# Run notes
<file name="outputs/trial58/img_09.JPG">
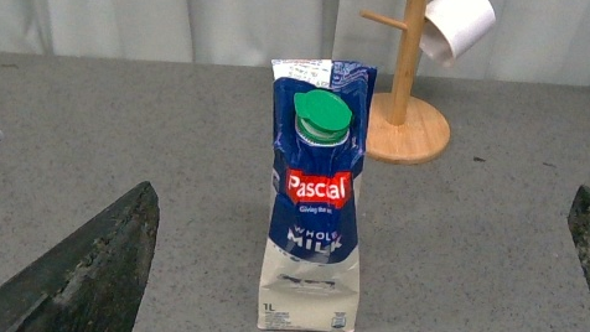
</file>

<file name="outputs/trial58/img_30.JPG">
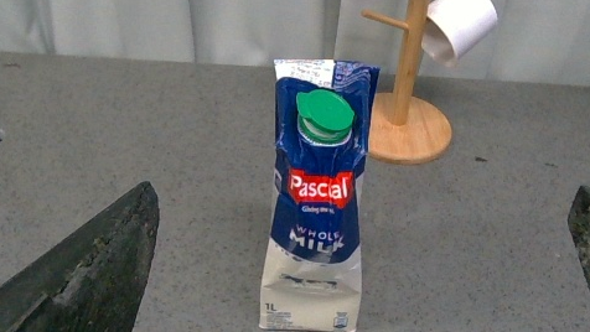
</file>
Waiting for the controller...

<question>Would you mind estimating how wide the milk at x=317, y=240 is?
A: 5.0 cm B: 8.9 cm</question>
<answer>A</answer>
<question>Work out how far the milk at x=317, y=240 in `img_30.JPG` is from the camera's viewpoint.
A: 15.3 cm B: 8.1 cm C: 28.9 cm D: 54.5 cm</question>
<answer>C</answer>
